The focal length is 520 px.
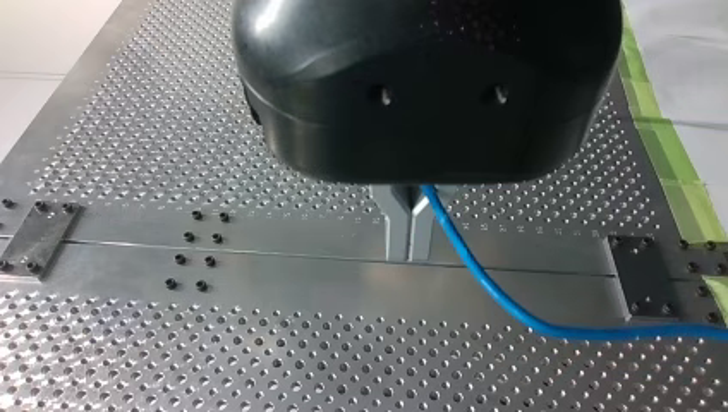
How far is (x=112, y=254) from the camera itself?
21.26 inches

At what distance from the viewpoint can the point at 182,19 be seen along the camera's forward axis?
2.770 ft

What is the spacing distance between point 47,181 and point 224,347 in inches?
12.51

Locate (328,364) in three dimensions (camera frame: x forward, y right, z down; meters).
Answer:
(0.466, -0.037, 0.127)

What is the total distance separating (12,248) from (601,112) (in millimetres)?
724

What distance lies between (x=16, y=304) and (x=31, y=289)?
0.063 ft

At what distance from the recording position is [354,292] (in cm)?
51.6

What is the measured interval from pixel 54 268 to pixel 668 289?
616mm

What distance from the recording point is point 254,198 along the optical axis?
597mm

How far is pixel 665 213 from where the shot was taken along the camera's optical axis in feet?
1.946

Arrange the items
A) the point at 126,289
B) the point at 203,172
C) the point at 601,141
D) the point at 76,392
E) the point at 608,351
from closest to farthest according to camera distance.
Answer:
the point at 76,392
the point at 608,351
the point at 126,289
the point at 203,172
the point at 601,141

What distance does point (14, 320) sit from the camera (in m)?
0.488

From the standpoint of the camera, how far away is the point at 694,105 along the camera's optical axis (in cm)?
72.8

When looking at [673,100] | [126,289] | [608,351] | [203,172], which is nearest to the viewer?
[608,351]

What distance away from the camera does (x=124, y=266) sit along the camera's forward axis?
1.741 feet

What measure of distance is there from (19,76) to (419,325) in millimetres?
675

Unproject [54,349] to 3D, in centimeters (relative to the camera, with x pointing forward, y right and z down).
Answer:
(47.2, -28.5, 11.5)

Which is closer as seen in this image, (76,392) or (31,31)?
(76,392)

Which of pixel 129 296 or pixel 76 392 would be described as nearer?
pixel 76 392

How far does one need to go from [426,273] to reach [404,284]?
0.027 metres

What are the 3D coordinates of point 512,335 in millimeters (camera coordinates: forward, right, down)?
(490, 134, 106)

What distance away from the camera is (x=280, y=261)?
538 millimetres

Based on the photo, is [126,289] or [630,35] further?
[630,35]
